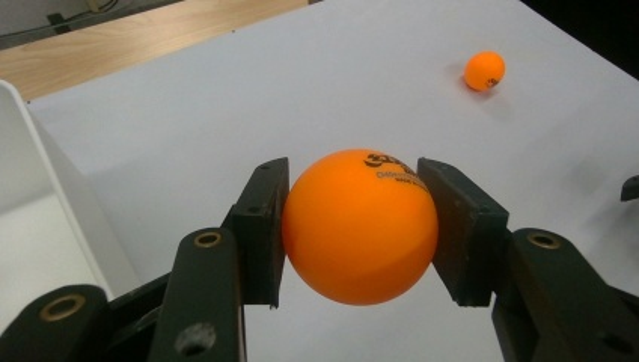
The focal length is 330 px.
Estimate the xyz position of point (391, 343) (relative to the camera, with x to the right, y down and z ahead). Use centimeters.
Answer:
(5.0, 11.3, 22.8)

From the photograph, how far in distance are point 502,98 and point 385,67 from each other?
0.451 ft

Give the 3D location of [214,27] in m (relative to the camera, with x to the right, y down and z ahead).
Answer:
(-0.127, -0.186, 0.395)

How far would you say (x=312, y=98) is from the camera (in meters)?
0.33

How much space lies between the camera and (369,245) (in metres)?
0.08

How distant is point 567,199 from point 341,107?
234 millimetres

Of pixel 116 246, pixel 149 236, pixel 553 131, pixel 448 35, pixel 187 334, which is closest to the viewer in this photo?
pixel 187 334

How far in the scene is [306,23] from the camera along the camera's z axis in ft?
1.27

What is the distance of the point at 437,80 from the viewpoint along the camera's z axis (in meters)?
0.37

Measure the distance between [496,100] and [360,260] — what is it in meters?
0.36

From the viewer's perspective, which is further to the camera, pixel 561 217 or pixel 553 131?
pixel 553 131

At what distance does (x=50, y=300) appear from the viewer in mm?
57

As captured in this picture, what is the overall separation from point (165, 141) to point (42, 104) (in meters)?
0.12

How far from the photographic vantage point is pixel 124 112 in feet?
0.97

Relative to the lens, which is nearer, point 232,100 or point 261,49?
point 232,100

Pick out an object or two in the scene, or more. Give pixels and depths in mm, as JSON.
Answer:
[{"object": "orange ping-pong ball", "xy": [359, 227], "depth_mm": 78}]

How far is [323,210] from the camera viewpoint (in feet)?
0.27

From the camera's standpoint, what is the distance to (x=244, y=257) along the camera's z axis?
0.08m
